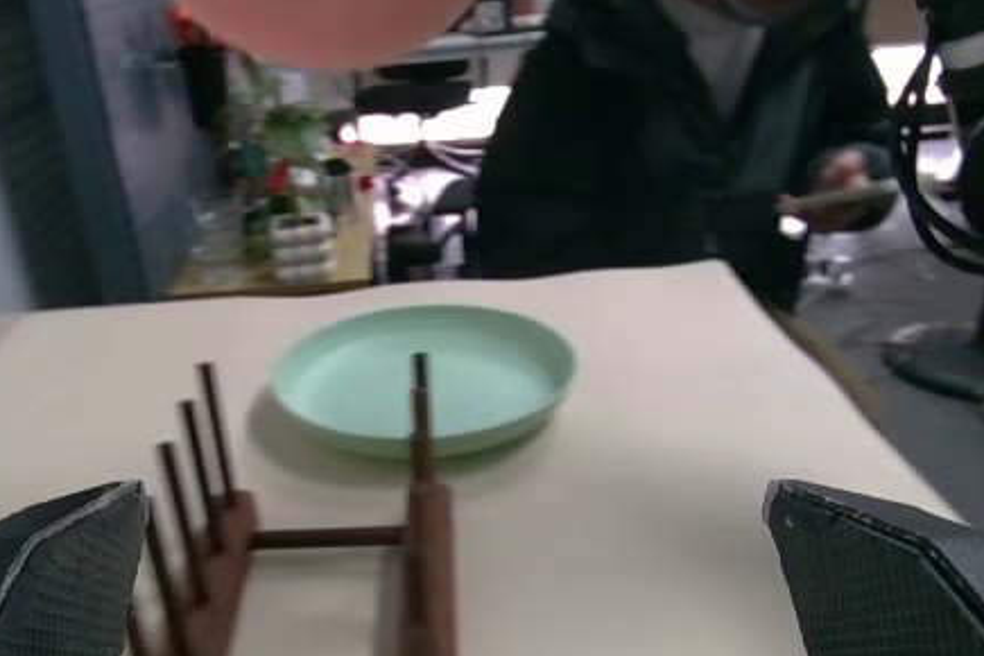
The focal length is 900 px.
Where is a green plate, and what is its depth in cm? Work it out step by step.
Pixel: (501, 372)
Edges: (274, 381), (571, 381)
Apparent span = 571 - 274 = 297 px
True span: about 18.4 cm
Distance from the camera = focal length * true span / apparent span = 900 * 18.4 / 297 = 55.8 cm
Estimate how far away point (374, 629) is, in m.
0.379
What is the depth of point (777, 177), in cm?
101.7
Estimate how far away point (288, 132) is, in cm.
135.0
